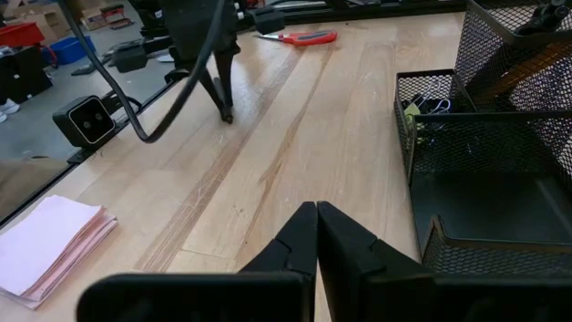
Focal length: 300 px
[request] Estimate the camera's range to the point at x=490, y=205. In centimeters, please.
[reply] 19.7 cm
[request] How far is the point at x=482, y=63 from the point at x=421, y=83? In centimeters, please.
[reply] 7.4 cm
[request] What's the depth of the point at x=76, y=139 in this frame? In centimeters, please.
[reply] 33.2 cm
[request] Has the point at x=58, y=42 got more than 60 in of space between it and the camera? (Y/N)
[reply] Y
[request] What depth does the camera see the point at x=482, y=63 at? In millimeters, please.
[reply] 213 mm
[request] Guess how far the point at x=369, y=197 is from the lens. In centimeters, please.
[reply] 22.2 cm
